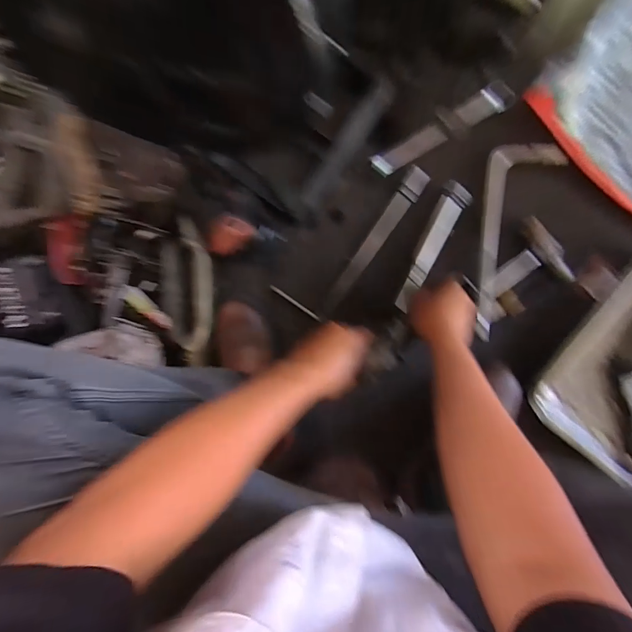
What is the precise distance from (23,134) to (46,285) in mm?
278

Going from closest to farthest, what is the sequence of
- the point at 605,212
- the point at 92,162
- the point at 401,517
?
1. the point at 401,517
2. the point at 605,212
3. the point at 92,162

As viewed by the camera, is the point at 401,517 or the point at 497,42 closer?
the point at 497,42

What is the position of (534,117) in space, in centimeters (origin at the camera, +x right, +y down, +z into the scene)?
(35.9, -32.5, 58.7)

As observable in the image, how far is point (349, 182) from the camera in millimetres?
614

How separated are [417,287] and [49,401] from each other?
1.664ft

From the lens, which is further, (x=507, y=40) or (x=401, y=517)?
(x=401, y=517)

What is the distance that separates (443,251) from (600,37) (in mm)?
379

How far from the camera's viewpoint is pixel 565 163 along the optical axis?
574 millimetres

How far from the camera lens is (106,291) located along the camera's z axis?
598 millimetres

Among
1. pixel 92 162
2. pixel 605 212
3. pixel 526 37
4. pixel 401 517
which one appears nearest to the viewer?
pixel 526 37

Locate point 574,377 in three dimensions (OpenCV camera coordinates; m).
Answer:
(0.442, 0.105, 0.612)

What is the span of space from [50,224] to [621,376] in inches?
39.14

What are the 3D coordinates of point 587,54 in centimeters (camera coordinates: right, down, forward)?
(41.1, -39.5, 54.1)

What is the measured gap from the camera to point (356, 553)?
27.4 centimetres

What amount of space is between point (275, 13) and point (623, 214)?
61.0 cm

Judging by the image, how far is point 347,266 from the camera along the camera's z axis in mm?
616

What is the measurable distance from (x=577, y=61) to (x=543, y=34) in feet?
1.35

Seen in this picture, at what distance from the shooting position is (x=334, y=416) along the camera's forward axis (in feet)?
2.09

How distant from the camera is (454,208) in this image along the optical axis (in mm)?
589

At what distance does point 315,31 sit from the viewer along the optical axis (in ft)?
0.58

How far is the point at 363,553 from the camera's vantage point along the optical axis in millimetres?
279

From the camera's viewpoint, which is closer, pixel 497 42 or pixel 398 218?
pixel 497 42
